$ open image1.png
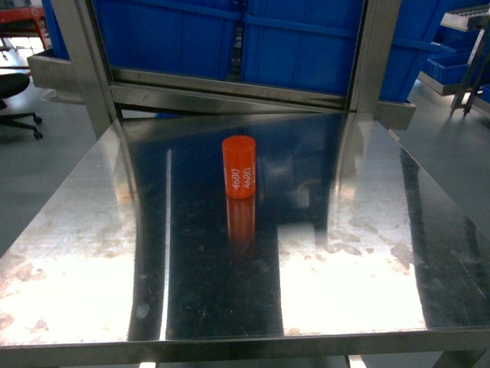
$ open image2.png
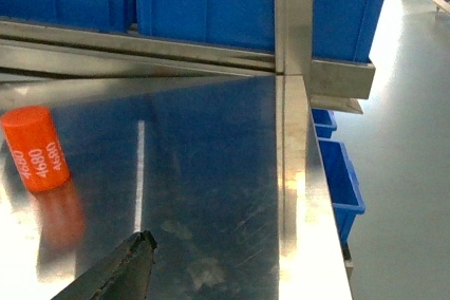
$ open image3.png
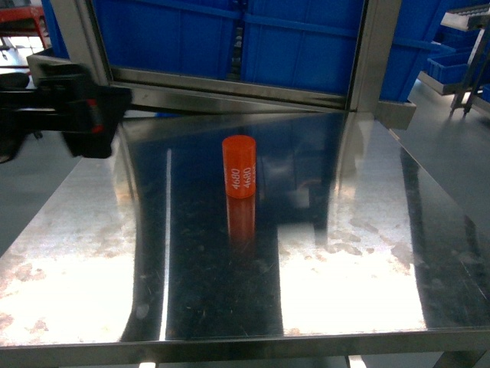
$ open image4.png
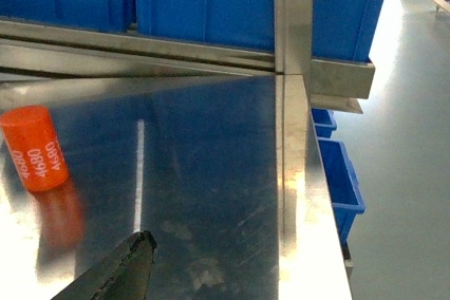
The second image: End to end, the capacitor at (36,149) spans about 9.4 centimetres.
